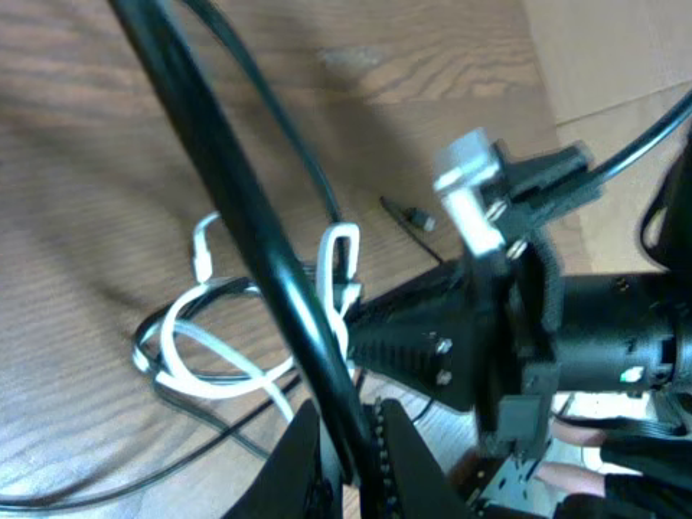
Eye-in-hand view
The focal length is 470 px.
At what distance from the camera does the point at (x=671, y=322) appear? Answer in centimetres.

19.3 centimeters

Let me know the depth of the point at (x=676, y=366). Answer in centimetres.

19.3 centimeters

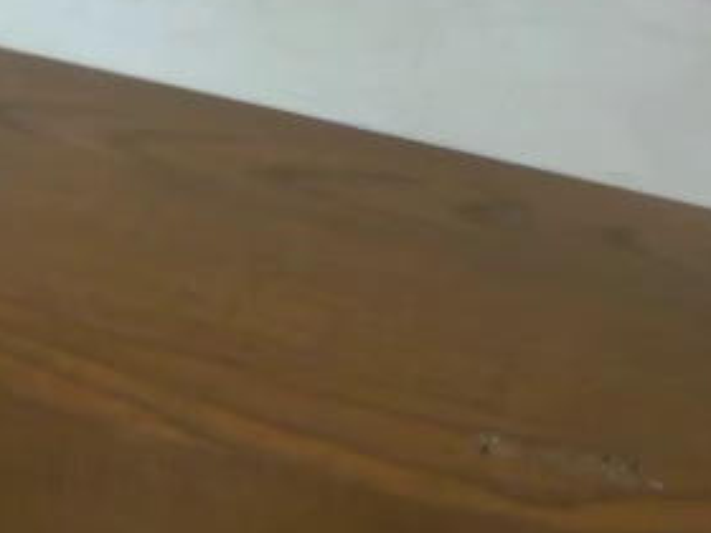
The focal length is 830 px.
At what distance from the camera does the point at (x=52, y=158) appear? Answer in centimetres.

49.6 centimeters

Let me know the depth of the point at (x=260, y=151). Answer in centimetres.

55.3 centimeters

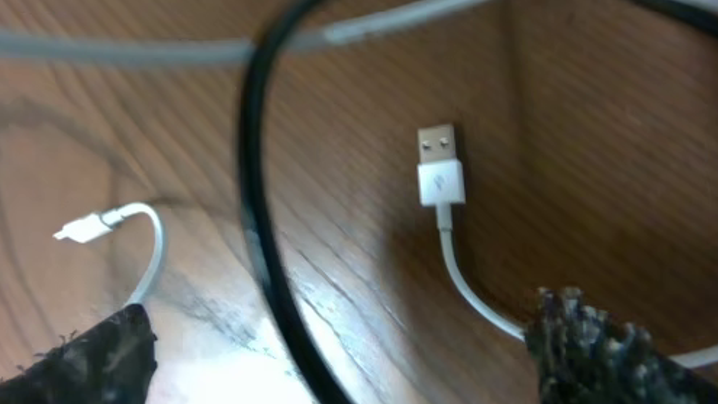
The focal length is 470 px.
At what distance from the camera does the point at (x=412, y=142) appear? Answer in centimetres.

16.2 centimeters

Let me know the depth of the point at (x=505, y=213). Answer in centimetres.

15.3 centimeters

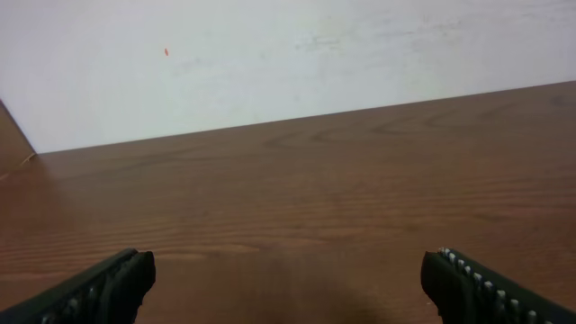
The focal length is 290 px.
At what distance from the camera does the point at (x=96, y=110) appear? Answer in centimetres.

56.8 centimeters

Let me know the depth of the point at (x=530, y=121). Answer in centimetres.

48.4 centimeters

